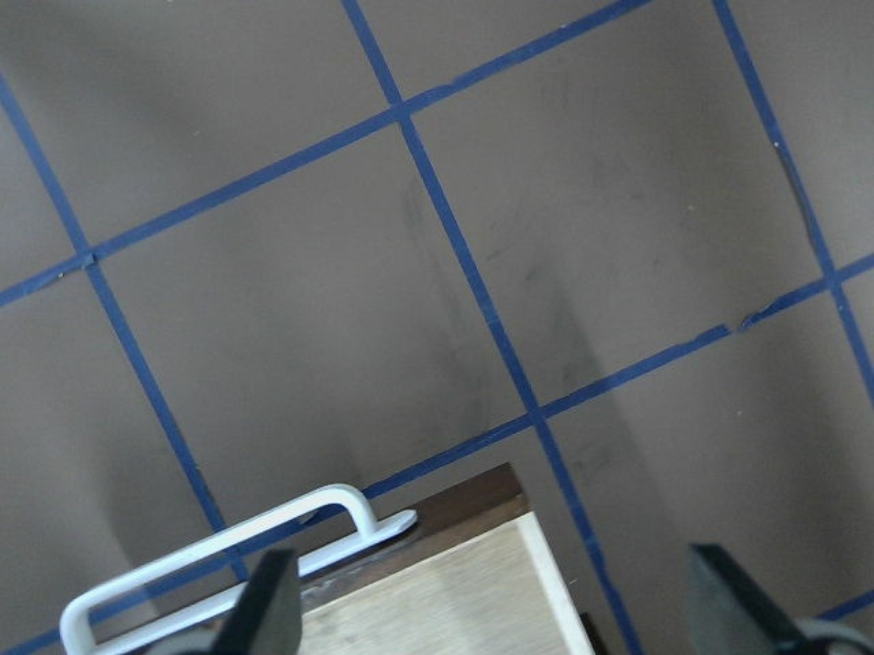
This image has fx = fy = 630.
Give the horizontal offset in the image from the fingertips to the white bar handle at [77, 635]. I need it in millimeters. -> Something like 197 millimeters left.
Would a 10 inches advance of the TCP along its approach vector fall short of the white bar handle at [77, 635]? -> Nope.
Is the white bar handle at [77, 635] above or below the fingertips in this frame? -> In the frame, the white bar handle at [77, 635] is below the fingertips.
